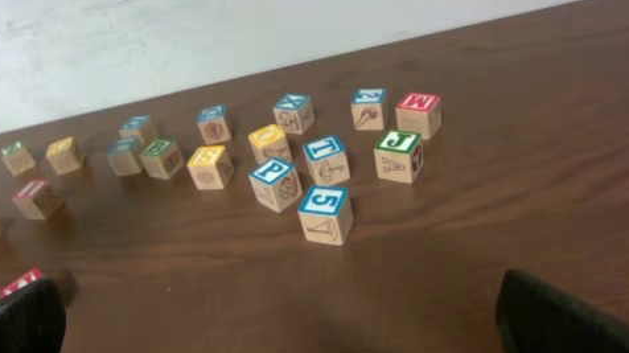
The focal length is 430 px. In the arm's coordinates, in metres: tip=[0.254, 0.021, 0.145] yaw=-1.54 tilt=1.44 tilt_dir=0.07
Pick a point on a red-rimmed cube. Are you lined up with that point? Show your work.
Red-rimmed cube: pixel (418, 109)
Going straight down, the gripper lands: below the image
Error right in the image ≈ 0.100 m
Error up in the image ≈ 0.281 m
Image right, in the arm's axes = (cos(yaw), sin(yaw)) = (cos(-1.54), sin(-1.54)) = (0.031, -1.000)
Image up, in the arm's axes = (-sin(yaw), cos(yaw)) = (1.000, 0.031)
Move = error right × image right + error up × image up = 0.100 × (0.031, -1.000) + 0.281 × (1.000, 0.031) = (0.284, -0.091) m
Goal = tip + move = (0.254, 0.021) + (0.284, -0.091) = (0.538, -0.070) m
Distance to move = √(0.284² + (-0.091)²) = 0.298 m
Lined up (within 0.02 m)? 0.298 ≥ 0.02, so no
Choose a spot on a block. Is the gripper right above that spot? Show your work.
Block: pixel (324, 208)
Going straight down, the gripper lands: below the image
Error right in the image ≈ 0.005 m
Error up in the image ≈ 0.176 m
Image right, in the arm's axes = (cos(yaw), sin(yaw)) = (cos(-1.54), sin(-1.54)) = (0.031, -1.000)
Image up, in the arm's axes = (-sin(yaw), cos(yaw)) = (1.000, 0.031)
Move = error right × image right + error up × image up = 0.005 × (0.031, -1.000) + 0.176 × (1.000, 0.031) = (0.176, 0.000) m
Goal = tip + move = (0.254, 0.021) + (0.176, 0.000) = (0.430, 0.021) m
Distance to move = √(0.176² + 0.000²) = 0.176 m
Lined up (within 0.02 m)? 0.176 ≥ 0.02, so no
